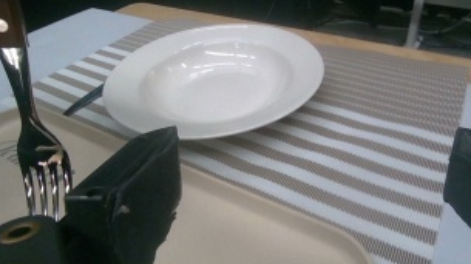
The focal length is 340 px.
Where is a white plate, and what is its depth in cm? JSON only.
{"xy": [218, 77], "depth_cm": 37.2}
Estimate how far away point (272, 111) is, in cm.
28.0
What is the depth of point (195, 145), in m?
0.298
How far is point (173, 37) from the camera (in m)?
0.395
